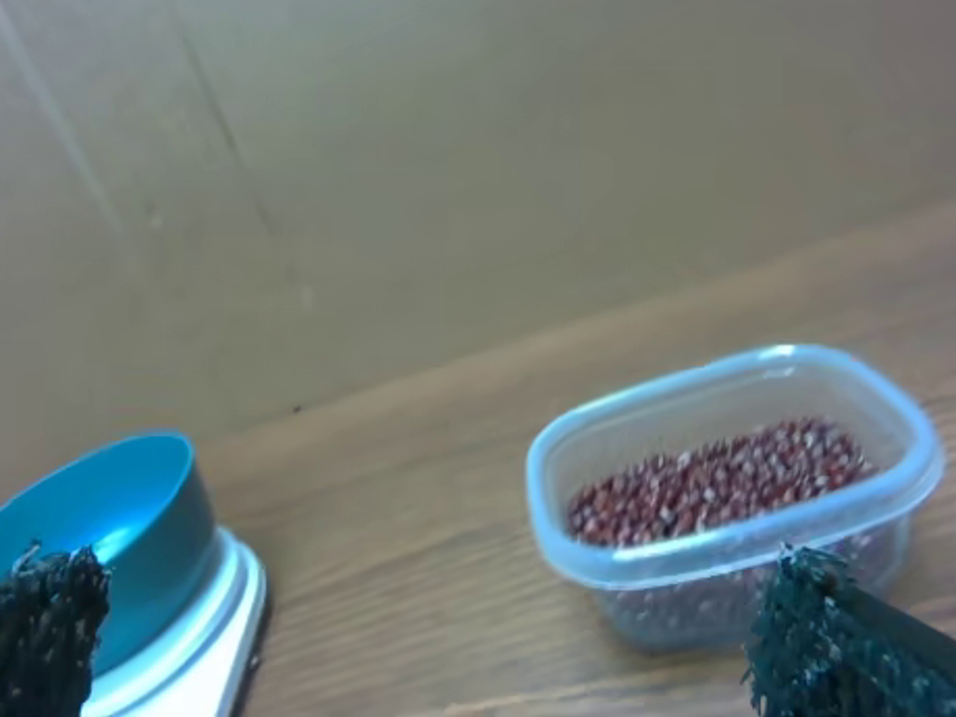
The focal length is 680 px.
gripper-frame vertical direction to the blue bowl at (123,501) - down
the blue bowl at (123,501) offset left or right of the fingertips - 21.6 cm left
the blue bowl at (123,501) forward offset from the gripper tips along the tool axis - 29.6 cm
